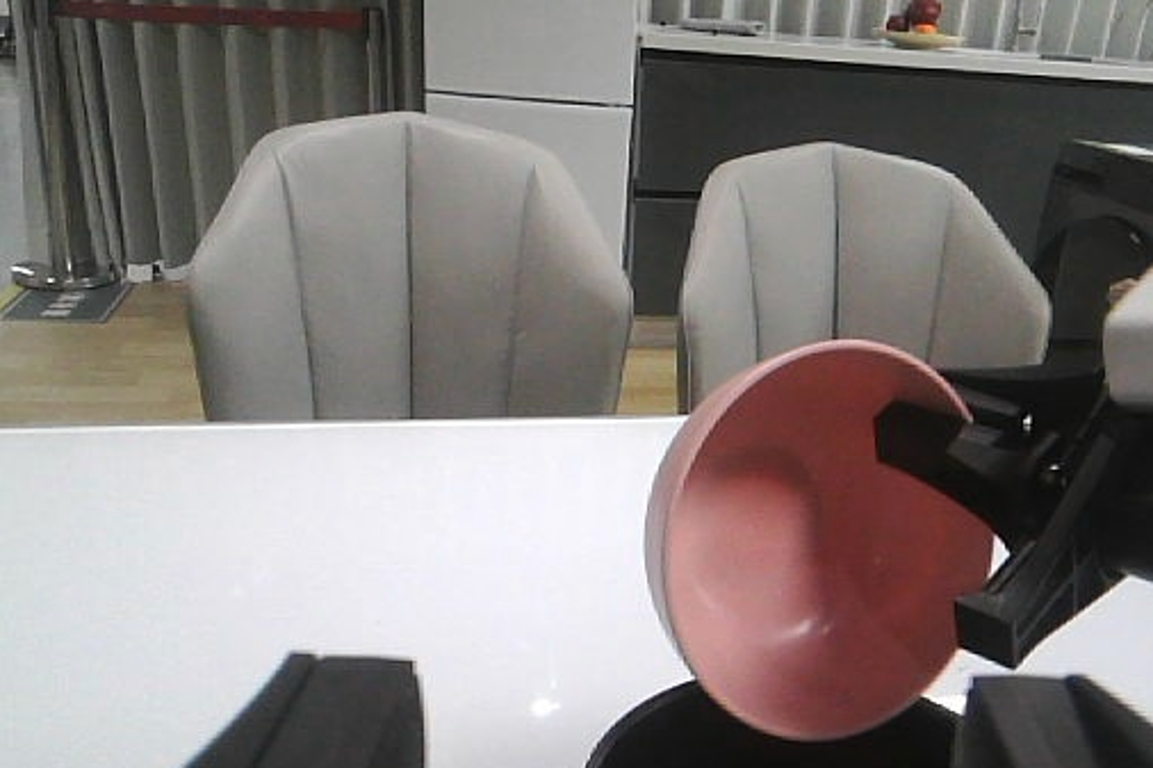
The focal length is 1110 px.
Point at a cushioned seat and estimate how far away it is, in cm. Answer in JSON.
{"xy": [404, 265], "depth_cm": 130.8}
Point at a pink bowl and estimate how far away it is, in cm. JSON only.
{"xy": [810, 568], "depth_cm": 41.7}
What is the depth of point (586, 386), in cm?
130.0
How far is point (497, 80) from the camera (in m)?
2.896
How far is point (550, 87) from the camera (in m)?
2.915
